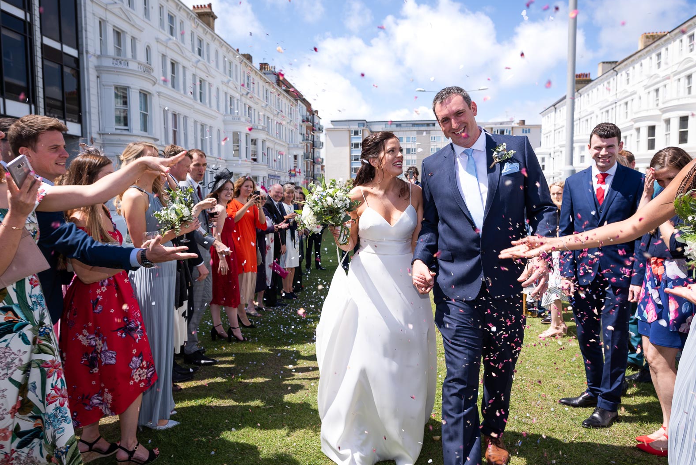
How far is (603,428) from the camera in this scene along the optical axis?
158 inches

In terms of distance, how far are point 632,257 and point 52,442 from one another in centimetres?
466

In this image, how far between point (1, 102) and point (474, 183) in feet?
64.6

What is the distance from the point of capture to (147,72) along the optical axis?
24518 mm

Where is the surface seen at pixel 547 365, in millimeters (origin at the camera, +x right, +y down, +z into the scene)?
(2513, 1674, 5703)

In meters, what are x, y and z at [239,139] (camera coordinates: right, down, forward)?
(-9.70, -8.35, 40.48)

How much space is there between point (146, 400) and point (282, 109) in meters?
58.1

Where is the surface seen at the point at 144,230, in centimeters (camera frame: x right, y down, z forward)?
(-172, -2, 382)

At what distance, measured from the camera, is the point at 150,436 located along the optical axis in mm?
3920

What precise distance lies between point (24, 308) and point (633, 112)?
47.7m

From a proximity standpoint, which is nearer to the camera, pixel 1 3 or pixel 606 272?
pixel 606 272

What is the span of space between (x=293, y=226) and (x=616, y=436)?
7847 mm

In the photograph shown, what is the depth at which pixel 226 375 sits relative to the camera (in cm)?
543

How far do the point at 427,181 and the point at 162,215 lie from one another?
217 cm

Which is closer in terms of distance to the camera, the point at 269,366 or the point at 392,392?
the point at 392,392

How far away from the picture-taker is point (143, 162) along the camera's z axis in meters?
2.69

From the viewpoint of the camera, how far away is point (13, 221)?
7.12 ft

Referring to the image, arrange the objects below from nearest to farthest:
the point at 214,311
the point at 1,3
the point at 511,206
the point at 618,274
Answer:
the point at 511,206, the point at 618,274, the point at 214,311, the point at 1,3

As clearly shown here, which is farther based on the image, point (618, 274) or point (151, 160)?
point (618, 274)

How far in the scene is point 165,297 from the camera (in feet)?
13.7

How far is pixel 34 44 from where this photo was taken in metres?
18.3

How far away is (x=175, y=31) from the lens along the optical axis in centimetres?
3003

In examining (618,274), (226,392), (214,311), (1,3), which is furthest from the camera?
(1,3)
